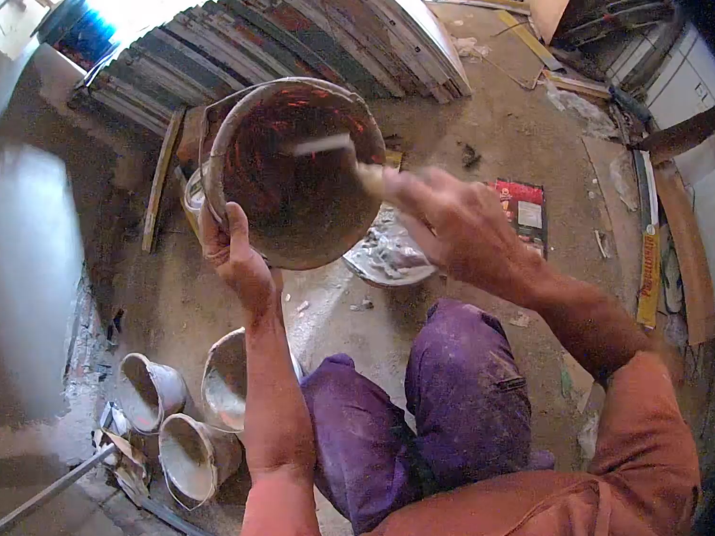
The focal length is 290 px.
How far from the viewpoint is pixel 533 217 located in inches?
27.04

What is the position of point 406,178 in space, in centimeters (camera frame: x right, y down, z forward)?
(4.5, -8.1, 25.6)

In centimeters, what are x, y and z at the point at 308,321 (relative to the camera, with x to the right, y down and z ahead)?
(-12.8, 14.1, 75.5)

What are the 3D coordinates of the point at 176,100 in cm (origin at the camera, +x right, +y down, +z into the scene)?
(-66.6, -65.9, 83.0)

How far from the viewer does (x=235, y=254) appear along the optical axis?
0.951ft

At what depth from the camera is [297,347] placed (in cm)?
74.7

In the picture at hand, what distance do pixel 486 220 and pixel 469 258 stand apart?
1.44 inches

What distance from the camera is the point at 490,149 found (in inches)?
30.63

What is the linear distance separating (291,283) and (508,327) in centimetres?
58.0

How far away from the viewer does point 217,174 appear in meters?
0.27

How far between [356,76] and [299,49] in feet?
0.64

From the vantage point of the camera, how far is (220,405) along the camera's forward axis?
0.60m

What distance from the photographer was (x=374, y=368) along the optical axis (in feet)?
2.29

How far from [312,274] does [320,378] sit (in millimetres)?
443

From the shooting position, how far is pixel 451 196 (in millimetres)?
239

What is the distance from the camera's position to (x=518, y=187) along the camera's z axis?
0.72m
